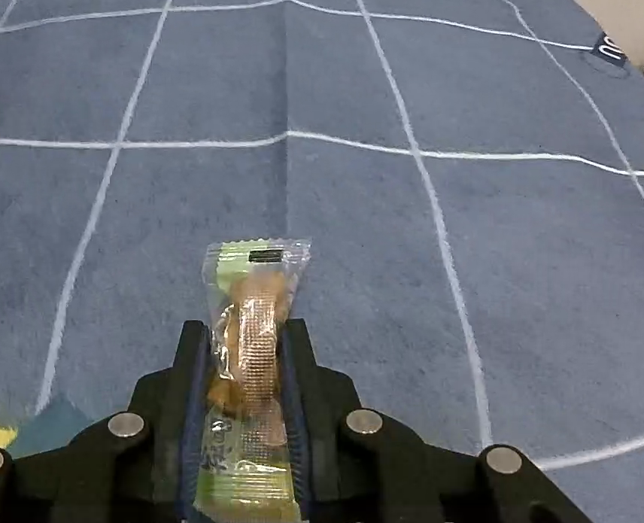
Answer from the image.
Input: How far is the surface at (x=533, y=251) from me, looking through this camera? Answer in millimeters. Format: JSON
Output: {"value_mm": 163}
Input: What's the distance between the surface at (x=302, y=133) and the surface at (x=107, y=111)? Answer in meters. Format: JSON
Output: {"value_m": 0.089}
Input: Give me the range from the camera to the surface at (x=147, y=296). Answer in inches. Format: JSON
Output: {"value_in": 5.4}
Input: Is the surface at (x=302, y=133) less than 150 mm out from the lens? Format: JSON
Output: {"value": false}
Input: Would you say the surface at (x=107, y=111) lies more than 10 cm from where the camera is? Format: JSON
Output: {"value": true}
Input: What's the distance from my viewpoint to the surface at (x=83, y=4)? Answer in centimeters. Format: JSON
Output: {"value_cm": 24.9}
